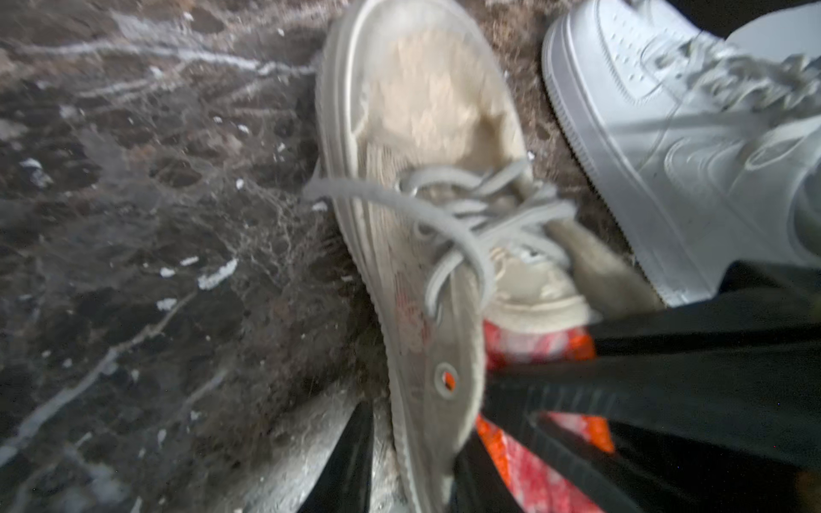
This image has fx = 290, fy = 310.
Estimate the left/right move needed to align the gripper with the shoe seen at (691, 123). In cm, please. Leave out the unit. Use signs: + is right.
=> 21.1
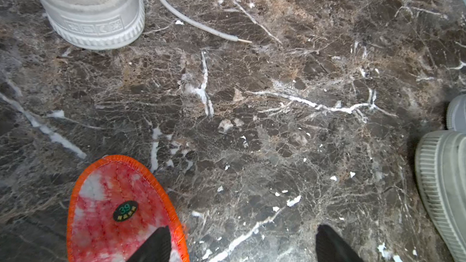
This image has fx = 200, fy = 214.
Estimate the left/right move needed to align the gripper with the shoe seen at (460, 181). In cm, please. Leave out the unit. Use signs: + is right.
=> 25.1
